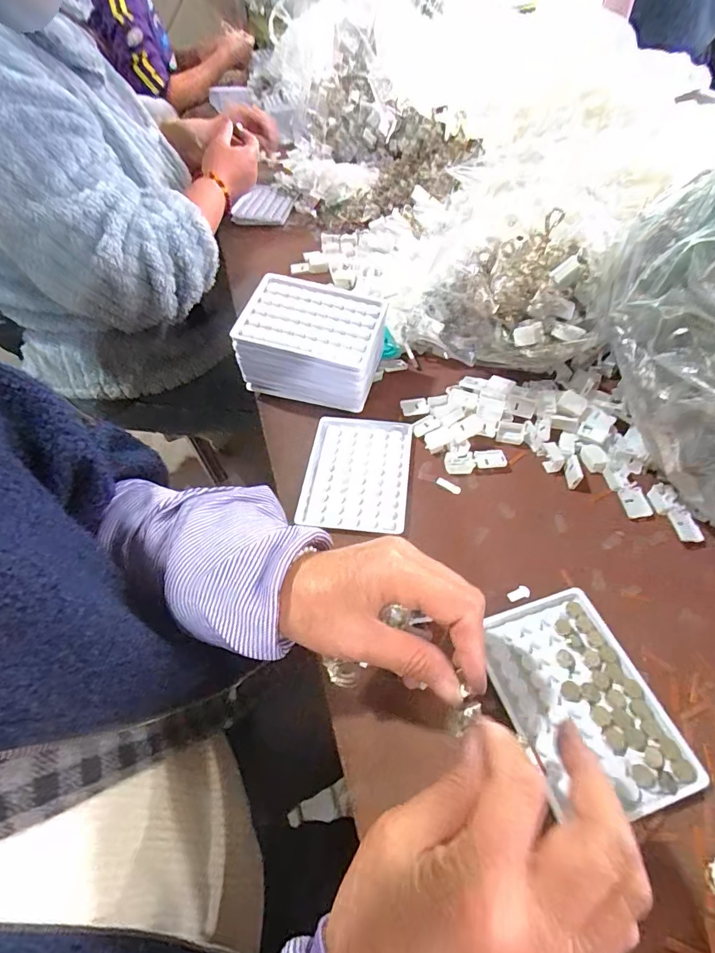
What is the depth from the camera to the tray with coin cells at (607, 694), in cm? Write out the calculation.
Edge pixels: (537, 600), (643, 818)
True span across the view ≈ 15.9 cm
Span in the image = √((643 − 537)² + (818 − 600)²) = 242 px
Focal length ≈ 450 px
Depth = focal length × true span ÷ span in the image = 450 × 15.9 ÷ 242 = 29.6 cm
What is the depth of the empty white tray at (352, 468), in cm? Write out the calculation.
Edge pixels: (304, 475), (409, 475)
True span across the view ≈ 9.8 cm
Span in the image = 409 − 304 = 105 px
Depth = focal length × true span ÷ span in the image = 450 × 9.8 ÷ 105 = 42.0 cm
